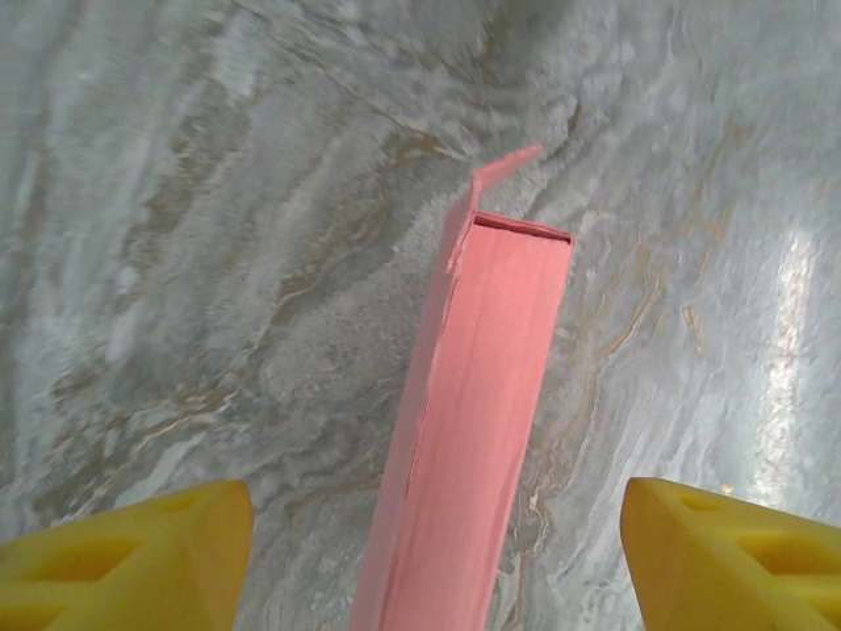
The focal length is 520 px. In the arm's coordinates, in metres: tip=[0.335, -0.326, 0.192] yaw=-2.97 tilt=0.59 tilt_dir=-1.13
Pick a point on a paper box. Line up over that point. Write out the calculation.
Paper box: at (473, 434)
Spot straight below the gripper: (473, 455)
Error right in the image ≈ 0.000 m
Error up in the image ≈ 0.007 m
Image right, in the arm's axes = (cos(yaw), sin(yaw)) = (cos(-2.97), sin(-2.97)) = (-0.985, -0.171)
Image up, in the arm's axes = (-sin(yaw), cos(yaw)) = (0.171, -0.985)
Move = error right × image right + error up × image up = 0.000 × (-0.985, -0.171) + 0.007 × (0.171, -0.985) = (0.001, -0.007) m
Goal = tip + move = (0.335, -0.326) + (0.001, -0.007) = (0.336, -0.333) m
Distance to move = √(0.001² + (-0.007)²) = 0.007 m
Lined up before moving (within 0.02 m)? 0.007 < 0.02, so yes
